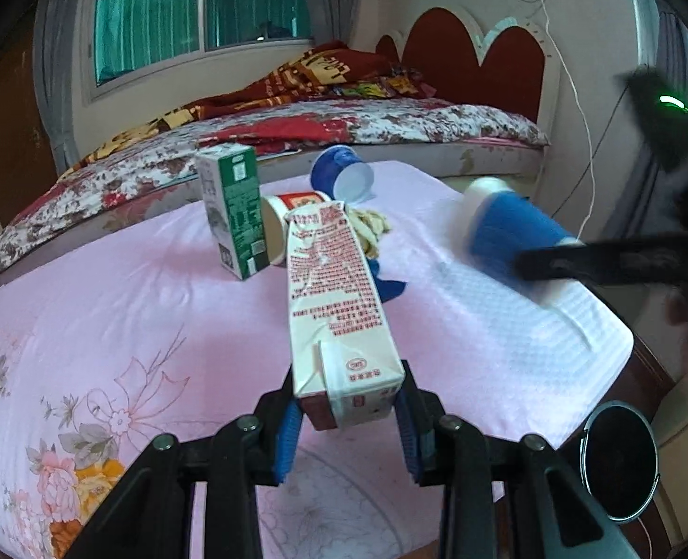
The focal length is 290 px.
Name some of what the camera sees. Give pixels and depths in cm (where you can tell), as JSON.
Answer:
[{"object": "red-and-white cup", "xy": [290, 204]}, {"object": "bed", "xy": [308, 121], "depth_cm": 57.1}, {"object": "window", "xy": [191, 18]}, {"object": "green carton", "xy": [234, 209], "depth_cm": 23.4}, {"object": "red-and-white carton", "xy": [332, 300], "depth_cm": 10.8}, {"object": "round black bin", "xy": [619, 463]}]

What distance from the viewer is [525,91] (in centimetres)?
75.5

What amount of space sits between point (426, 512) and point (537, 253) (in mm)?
161

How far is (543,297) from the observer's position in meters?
0.140

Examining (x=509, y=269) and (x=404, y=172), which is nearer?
(x=509, y=269)

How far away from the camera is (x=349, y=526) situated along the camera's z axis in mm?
115

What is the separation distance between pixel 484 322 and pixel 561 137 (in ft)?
3.353

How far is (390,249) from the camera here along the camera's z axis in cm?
31.1

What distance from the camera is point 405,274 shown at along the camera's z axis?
0.279 metres

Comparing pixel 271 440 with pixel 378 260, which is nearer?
pixel 271 440

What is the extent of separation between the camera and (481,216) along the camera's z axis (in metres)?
0.168

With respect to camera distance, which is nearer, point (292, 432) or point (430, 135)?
point (292, 432)

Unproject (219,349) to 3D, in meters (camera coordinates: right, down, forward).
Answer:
(-0.103, 0.056, 0.216)

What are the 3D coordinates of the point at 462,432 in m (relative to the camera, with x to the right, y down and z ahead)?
(0.033, 0.042, 0.067)

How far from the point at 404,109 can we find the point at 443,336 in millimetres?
813

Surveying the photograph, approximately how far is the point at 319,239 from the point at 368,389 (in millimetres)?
75

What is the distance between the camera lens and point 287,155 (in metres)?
0.533

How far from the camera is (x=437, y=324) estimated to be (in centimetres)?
22.8
